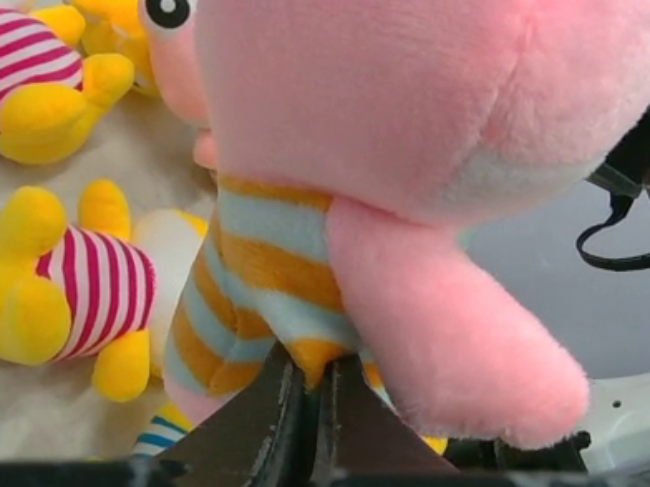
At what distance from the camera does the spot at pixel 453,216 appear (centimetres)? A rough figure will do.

About 11 cm.

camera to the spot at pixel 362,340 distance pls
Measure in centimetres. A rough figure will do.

Roughly 12 cm from the viewpoint.

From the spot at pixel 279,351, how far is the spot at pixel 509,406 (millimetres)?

Approximately 45 mm.

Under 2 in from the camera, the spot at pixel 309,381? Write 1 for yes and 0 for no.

0

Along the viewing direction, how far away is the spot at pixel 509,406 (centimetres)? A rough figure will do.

It's about 10 cm away.

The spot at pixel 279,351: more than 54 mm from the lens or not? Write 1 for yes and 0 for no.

1

